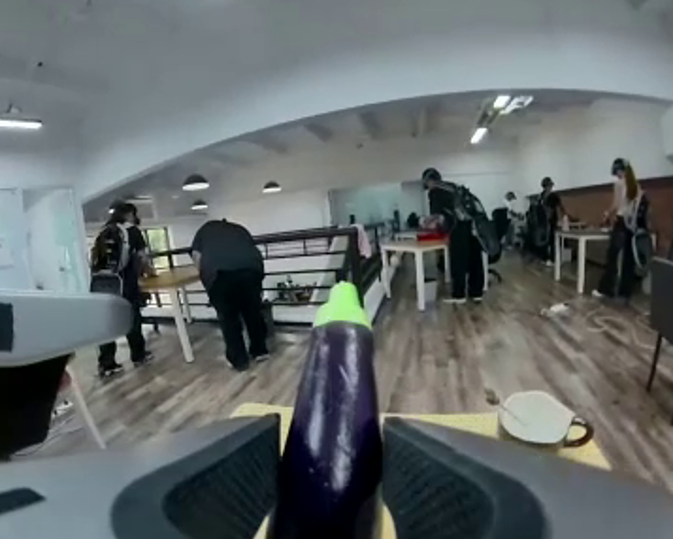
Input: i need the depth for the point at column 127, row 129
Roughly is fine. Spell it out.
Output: Three hundred thirty-five centimetres.
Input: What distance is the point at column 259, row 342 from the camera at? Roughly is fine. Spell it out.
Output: Two hundred thirty-four centimetres.
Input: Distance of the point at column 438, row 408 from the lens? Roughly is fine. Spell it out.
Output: One hundred forty-eight centimetres.
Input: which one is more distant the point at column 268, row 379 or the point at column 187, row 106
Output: The point at column 187, row 106.
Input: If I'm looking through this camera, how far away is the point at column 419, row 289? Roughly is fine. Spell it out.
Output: Three hundred twelve centimetres.
